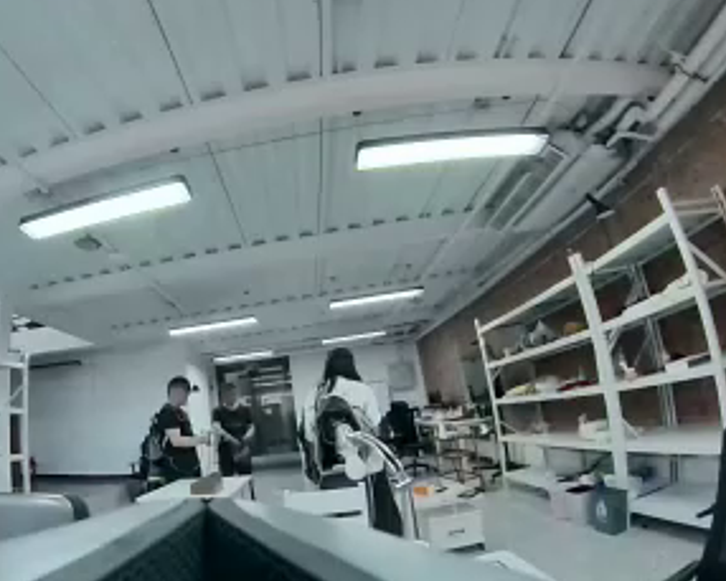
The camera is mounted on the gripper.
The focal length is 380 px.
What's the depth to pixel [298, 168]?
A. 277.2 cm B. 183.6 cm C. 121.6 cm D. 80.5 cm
A
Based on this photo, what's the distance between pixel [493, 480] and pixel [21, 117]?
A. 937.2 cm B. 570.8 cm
B
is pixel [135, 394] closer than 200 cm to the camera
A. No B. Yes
A
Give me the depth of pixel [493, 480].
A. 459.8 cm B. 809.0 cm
A
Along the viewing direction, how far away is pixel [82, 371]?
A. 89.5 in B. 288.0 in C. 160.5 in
C
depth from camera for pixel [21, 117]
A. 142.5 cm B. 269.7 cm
A
